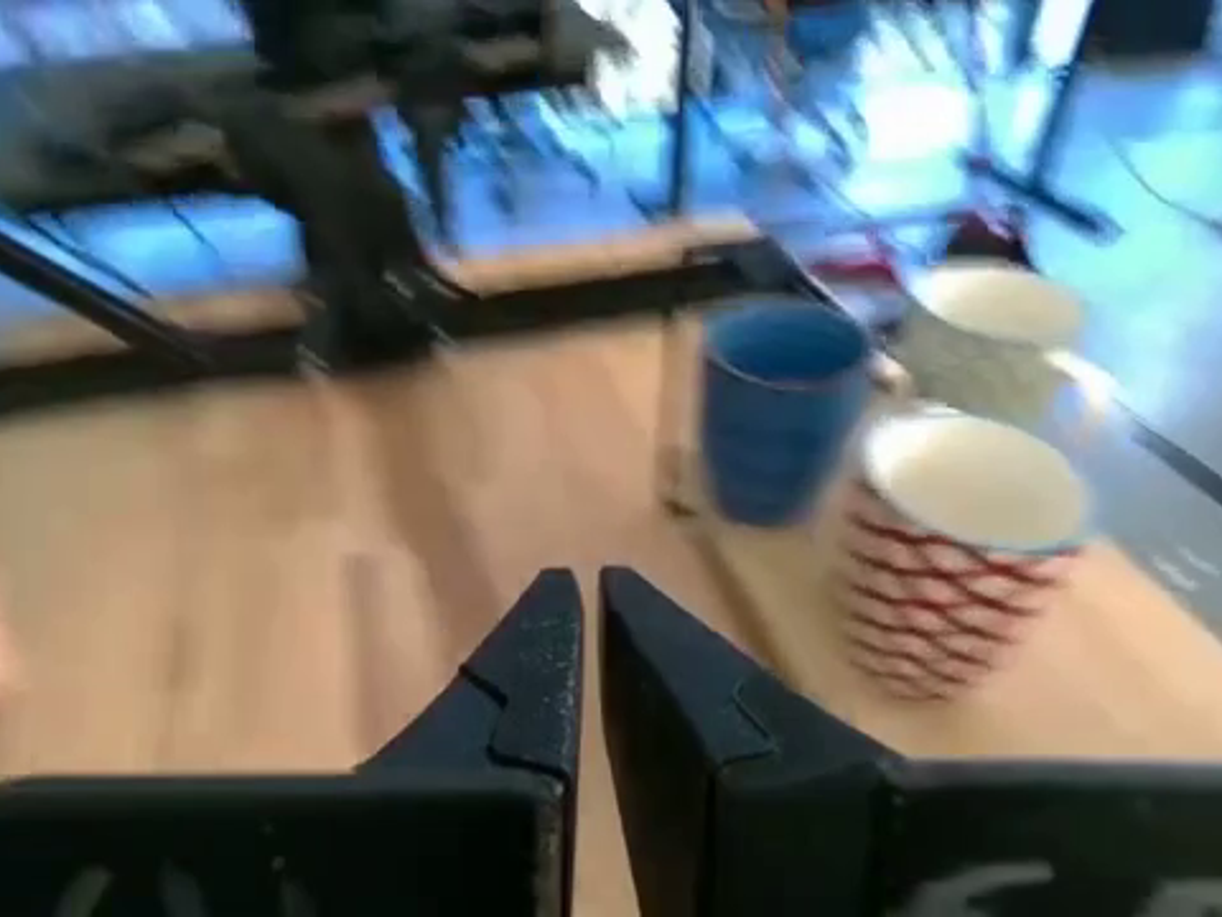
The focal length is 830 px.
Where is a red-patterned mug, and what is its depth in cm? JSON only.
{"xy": [920, 571], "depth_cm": 31.2}
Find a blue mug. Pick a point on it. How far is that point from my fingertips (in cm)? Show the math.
Where the fingertips would meet: at (594, 600), depth ≈ 10.9 cm
Blue mug: at (790, 347), depth ≈ 44.1 cm
Forward = object depth - fingertip depth = 44.1 - 10.9 = 33.2 cm
Right of the fingertips ≈ 13.7 cm
Down from the fingertips ≈ -7.8 cm
Total distance = sqrt(forward^2 + right^2 + down^2) = sqrt(33.2^2 + 13.7^2 + (-7.8)^2) = 36.8 cm
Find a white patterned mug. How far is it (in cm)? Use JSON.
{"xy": [989, 360], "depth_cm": 40.3}
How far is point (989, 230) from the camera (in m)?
2.52
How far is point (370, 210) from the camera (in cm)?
60.5
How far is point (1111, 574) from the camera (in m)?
0.41
